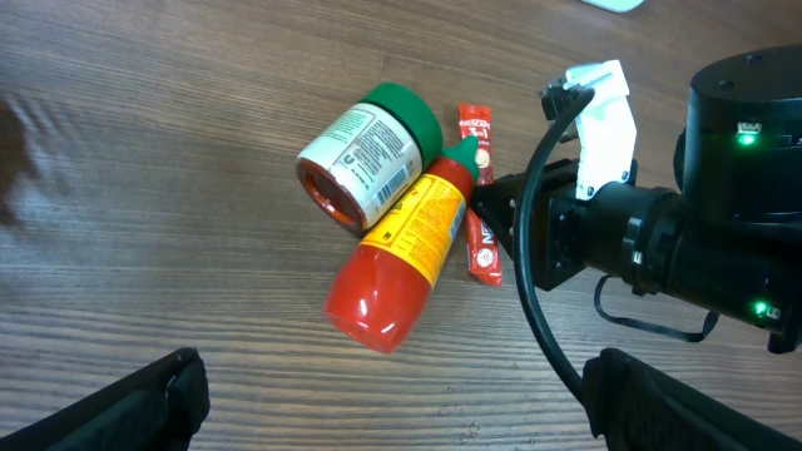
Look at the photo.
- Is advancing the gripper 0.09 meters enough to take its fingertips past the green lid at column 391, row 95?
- no
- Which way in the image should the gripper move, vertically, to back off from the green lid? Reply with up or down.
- down
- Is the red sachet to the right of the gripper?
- yes
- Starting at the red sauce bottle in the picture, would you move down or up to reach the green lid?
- up
